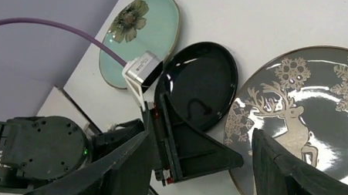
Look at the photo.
How far laterally do the gripper fingers have to travel to be aligned with the black plate located at x=200, y=81 (centimetres)? Return JSON. Positive means right.
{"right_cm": -1.3}
would 50 centimeters of forward travel leave the gripper short of the black plate located at x=200, y=81
Return JSON.
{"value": false}
